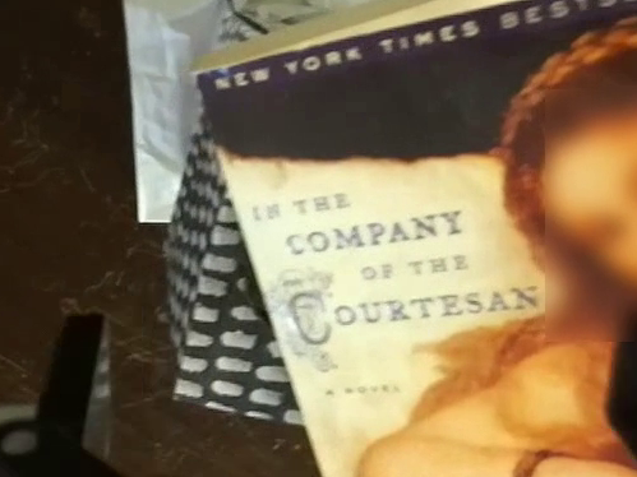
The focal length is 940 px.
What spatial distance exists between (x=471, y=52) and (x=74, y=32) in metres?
0.336

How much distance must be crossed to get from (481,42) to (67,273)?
0.382 metres

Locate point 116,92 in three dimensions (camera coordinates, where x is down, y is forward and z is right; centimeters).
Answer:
(-8.2, 51.1, -11.2)

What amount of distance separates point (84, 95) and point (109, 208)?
68 millimetres

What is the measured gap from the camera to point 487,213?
0.227 meters

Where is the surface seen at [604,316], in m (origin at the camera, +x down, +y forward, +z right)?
(0.018, 0.229, 0.065)

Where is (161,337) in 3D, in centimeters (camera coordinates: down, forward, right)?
(6.0, 56.4, -9.6)

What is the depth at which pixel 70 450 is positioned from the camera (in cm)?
11.0

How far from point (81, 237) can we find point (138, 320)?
6.3cm

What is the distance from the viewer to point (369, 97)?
0.225 m

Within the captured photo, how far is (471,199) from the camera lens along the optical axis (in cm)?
22.7

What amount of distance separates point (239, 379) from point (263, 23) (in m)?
0.255

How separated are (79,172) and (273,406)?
27.0 centimetres

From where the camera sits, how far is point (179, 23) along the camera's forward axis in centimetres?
49.9

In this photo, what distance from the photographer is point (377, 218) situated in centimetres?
23.5

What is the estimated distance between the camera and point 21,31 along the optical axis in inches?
19.42

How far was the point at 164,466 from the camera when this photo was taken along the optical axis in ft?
1.944

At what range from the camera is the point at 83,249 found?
1.765 ft
